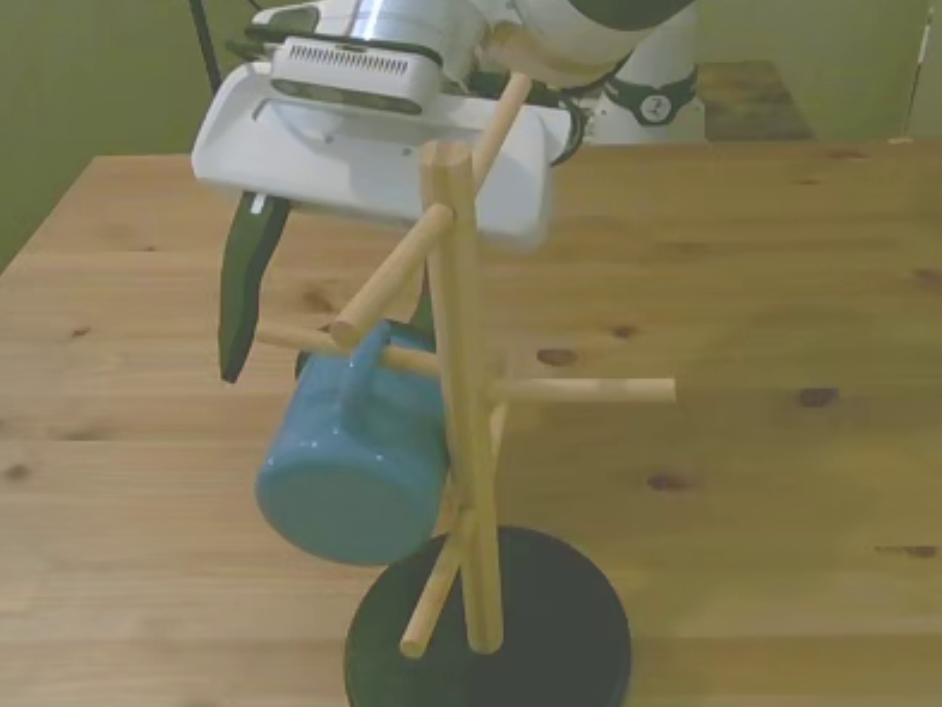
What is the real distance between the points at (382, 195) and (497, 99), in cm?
7.9
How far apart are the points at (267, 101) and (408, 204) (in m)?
0.107
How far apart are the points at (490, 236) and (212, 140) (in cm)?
16.2
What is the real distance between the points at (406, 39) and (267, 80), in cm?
8.8
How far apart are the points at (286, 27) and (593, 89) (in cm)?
18.8
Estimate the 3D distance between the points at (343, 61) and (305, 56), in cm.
2.1
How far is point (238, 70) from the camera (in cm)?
52.4
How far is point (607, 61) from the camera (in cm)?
56.2
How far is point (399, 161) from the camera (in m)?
0.496
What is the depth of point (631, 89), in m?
0.579
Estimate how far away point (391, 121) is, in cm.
50.9
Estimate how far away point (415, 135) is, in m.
0.501
